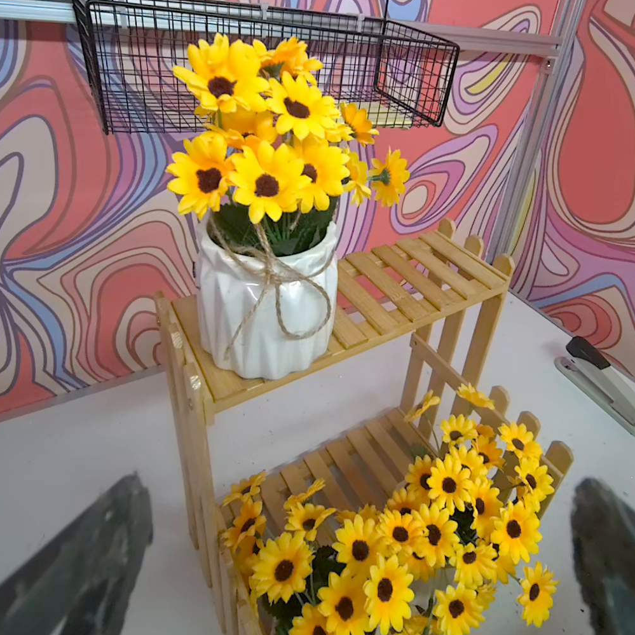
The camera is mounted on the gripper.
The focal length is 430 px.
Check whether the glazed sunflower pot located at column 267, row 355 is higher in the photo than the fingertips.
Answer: Yes.
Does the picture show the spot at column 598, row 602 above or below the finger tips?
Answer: Below.
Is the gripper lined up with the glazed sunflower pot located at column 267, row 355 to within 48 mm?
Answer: No.
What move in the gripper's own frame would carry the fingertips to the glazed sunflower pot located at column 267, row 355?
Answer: Left 51 mm, down 74 mm and forward 141 mm.
